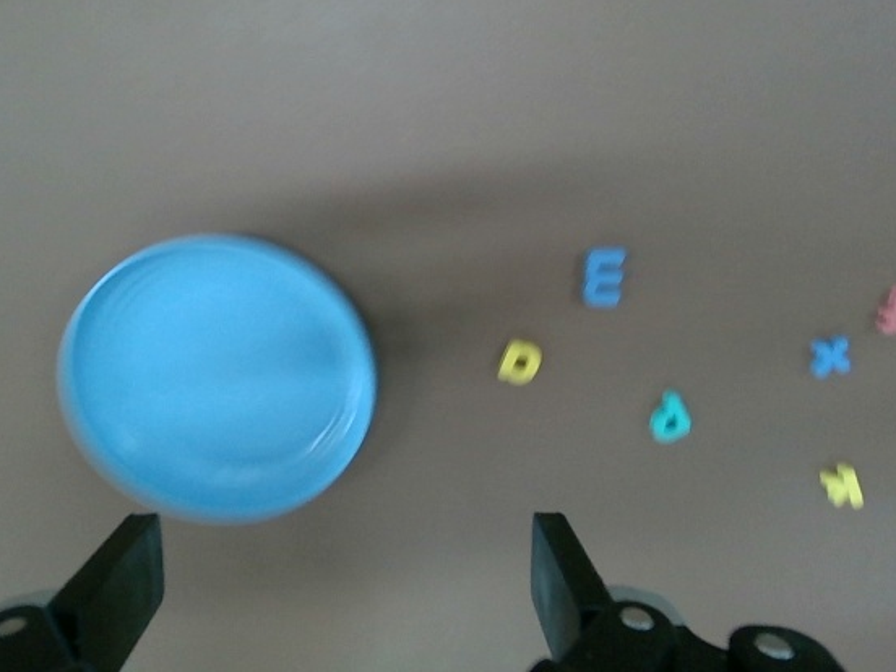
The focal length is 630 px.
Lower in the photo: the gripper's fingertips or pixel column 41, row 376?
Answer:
the gripper's fingertips
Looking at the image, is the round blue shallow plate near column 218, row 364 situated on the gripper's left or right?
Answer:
left
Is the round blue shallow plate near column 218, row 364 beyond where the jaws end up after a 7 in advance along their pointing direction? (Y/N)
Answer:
Y
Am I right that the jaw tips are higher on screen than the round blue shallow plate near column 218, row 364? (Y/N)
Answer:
N
